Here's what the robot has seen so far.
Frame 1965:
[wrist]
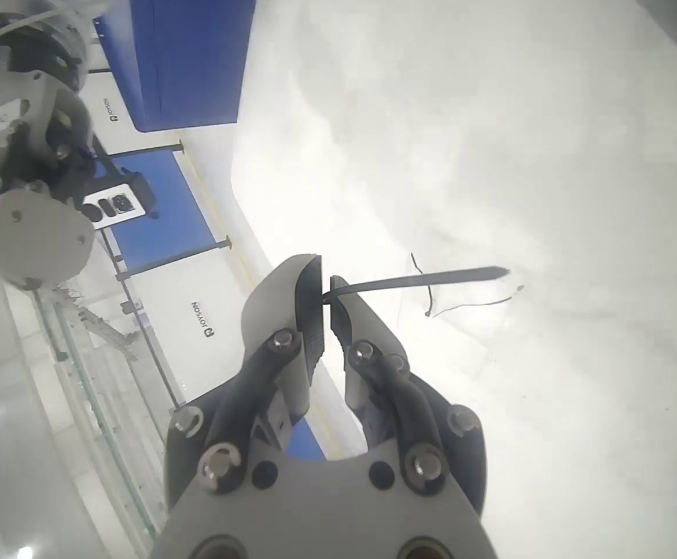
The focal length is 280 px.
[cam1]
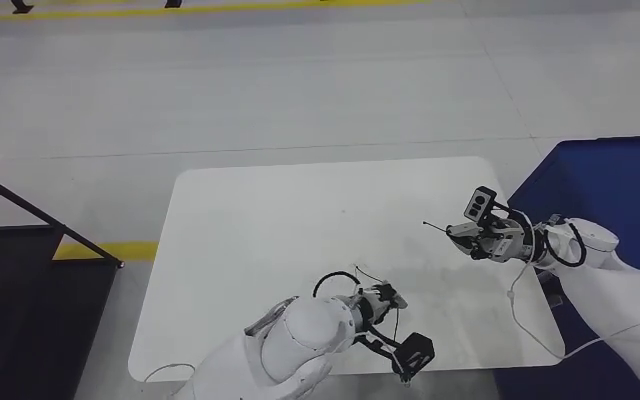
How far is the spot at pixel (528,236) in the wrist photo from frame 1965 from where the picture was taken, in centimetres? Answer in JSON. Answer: {"value_cm": 20.7}
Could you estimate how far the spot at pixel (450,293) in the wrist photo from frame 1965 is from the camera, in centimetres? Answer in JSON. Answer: {"value_cm": 28.0}
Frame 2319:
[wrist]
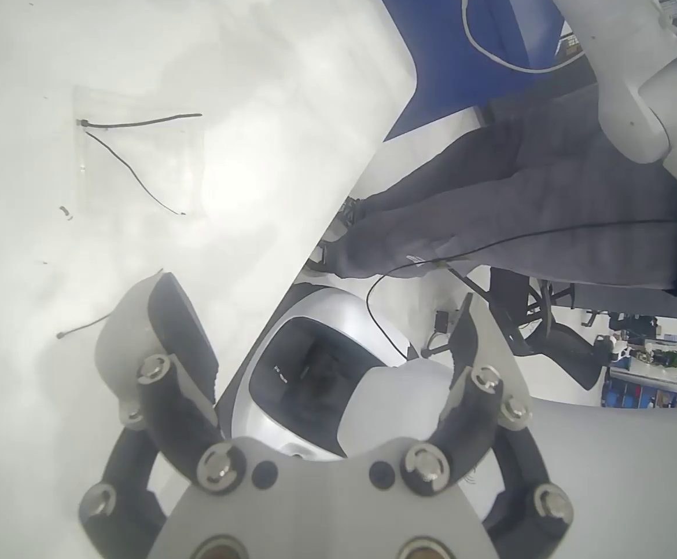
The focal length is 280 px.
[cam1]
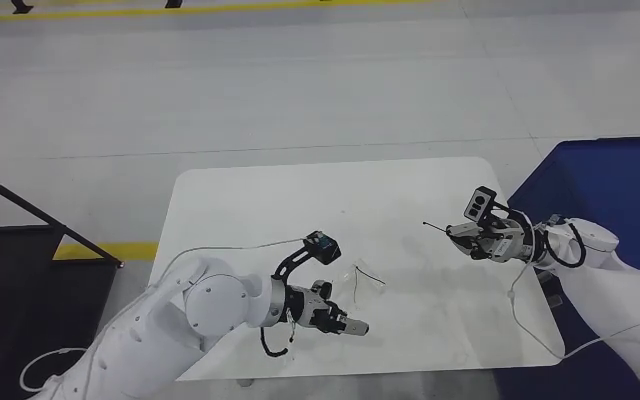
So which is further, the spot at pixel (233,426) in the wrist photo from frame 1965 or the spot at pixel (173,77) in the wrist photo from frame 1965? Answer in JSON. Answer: {"value": "spot at pixel (173,77) in the wrist photo from frame 1965"}
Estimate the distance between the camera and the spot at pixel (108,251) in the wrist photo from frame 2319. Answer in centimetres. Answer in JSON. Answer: {"value_cm": 22.5}
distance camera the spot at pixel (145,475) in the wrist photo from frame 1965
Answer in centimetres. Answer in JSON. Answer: {"value_cm": 372.5}
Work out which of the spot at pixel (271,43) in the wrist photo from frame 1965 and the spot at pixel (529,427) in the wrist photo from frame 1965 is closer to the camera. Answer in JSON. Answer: {"value": "spot at pixel (529,427) in the wrist photo from frame 1965"}
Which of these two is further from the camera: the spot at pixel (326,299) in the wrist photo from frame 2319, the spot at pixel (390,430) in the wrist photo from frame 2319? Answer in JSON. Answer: {"value": "spot at pixel (326,299) in the wrist photo from frame 2319"}
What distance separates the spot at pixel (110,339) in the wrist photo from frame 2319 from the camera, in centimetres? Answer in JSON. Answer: {"value_cm": 7.8}
